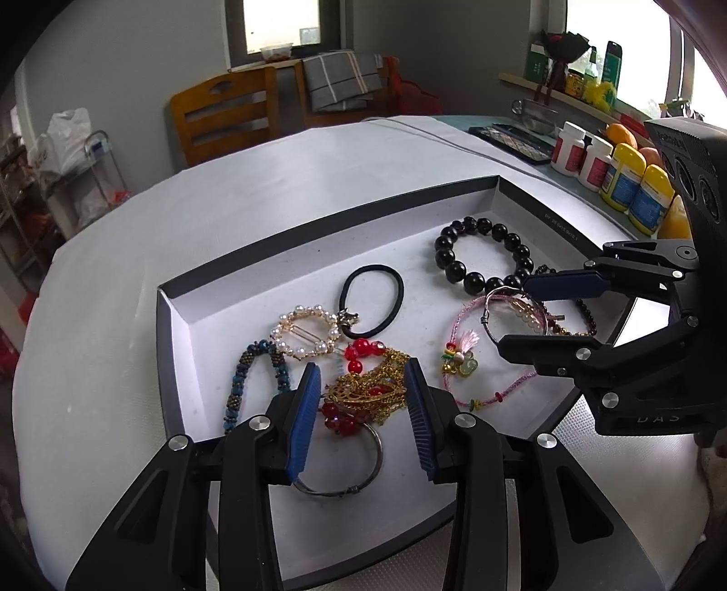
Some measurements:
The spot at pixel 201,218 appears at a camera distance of 26.1 cm.
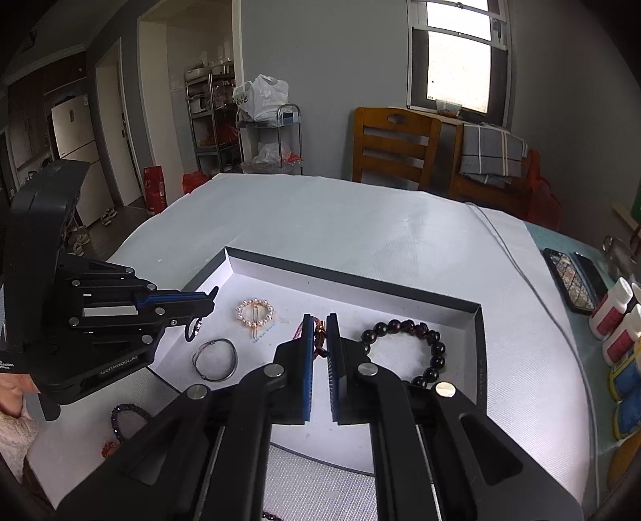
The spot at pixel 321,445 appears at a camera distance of 15.1 cm.
